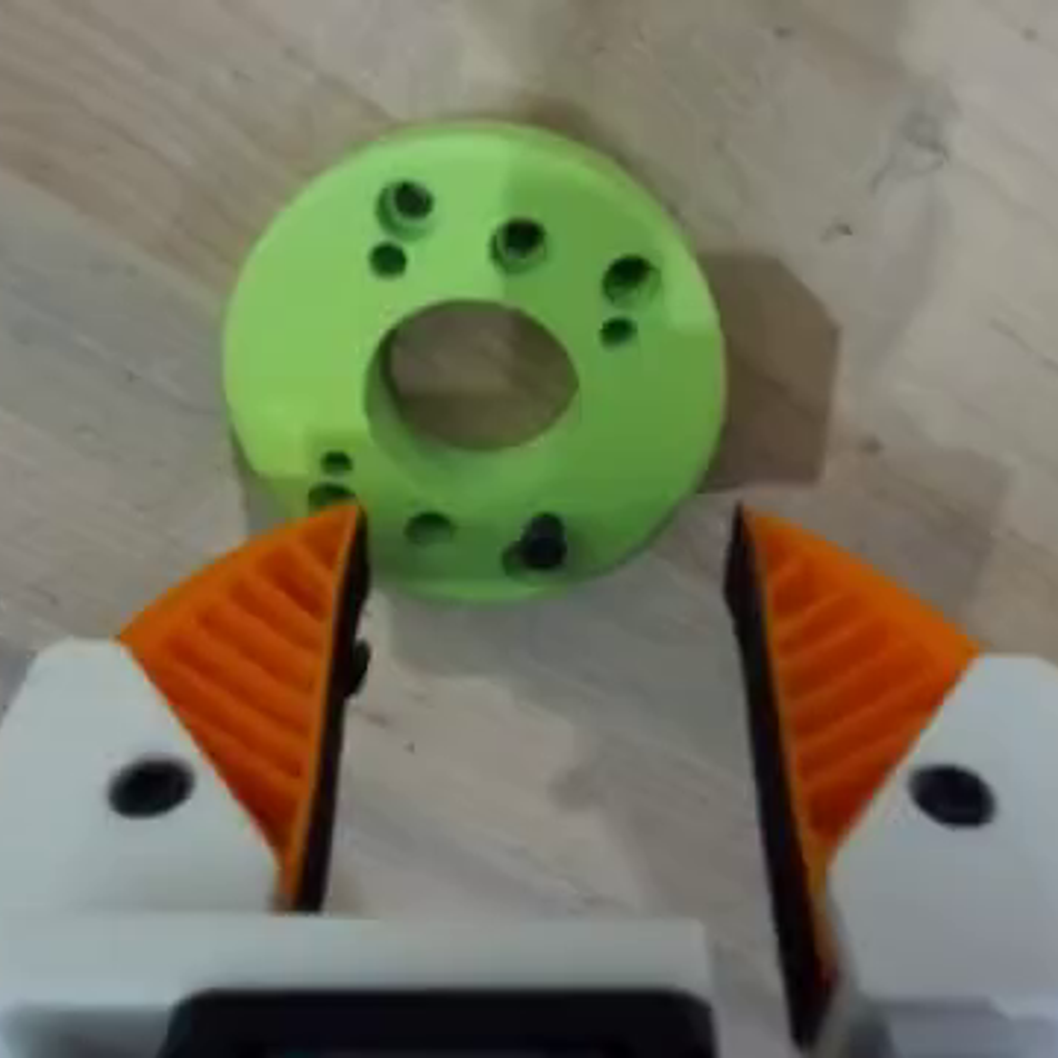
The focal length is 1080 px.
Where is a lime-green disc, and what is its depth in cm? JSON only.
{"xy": [471, 210], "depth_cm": 17.5}
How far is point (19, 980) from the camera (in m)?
0.102
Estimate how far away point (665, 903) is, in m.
0.286
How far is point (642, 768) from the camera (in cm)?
26.1
